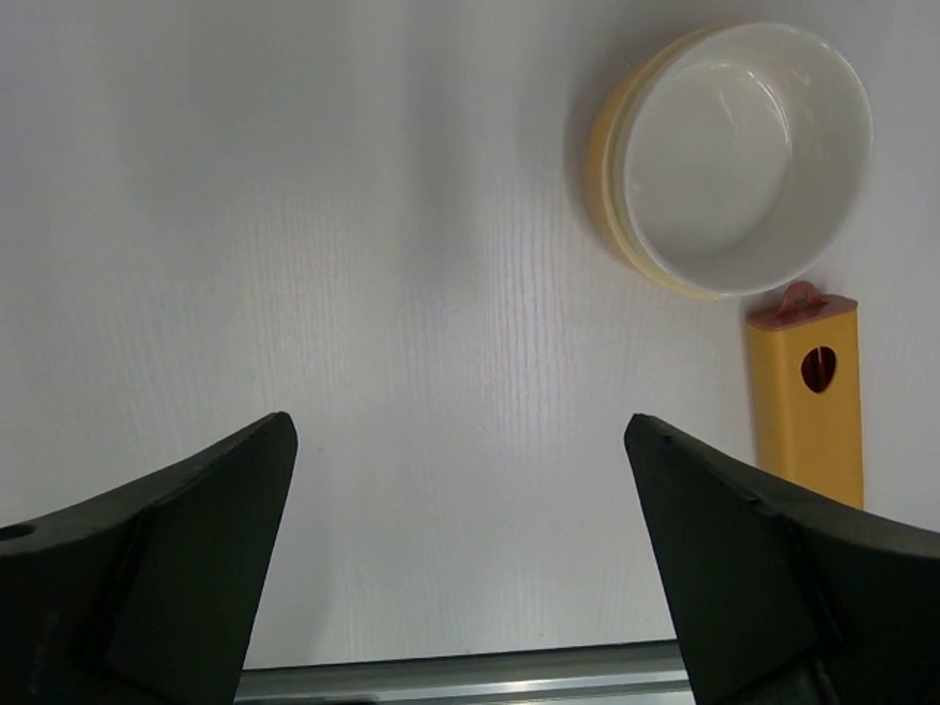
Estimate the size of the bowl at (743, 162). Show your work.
Real span ≈ 11.5 cm
Edges: (642, 66), (826, 250)
Apparent span = √((826 - 642)² + (250 - 66)²) = 260 px
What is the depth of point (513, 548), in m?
0.350
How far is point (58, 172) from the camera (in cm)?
26.5
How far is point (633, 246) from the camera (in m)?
0.255
